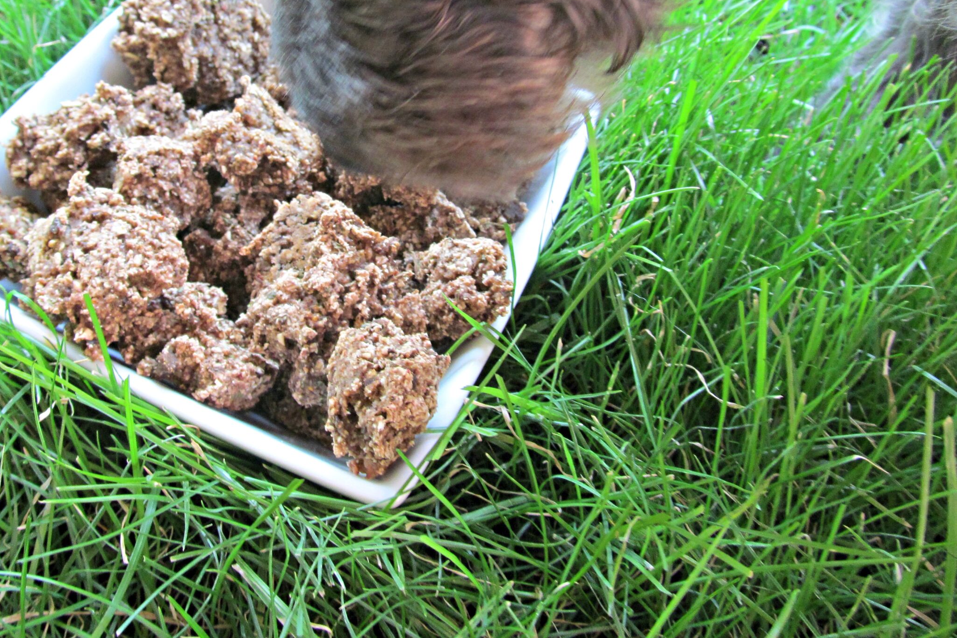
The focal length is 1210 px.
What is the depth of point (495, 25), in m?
0.25
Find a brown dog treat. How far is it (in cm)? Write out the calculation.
Location: (316, 286)
Edge pixels: (289, 389), (342, 205)
Size in pixels = sqrt((342 - 289)^2 + (389 - 205)^2) = 191 px
Actual size ≈ 4.7 cm
Distance = focal length * actual size / size in pixels = 1210 * 4.7 / 191 = 29.8 cm
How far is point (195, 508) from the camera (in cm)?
29.2
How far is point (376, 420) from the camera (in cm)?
26.8
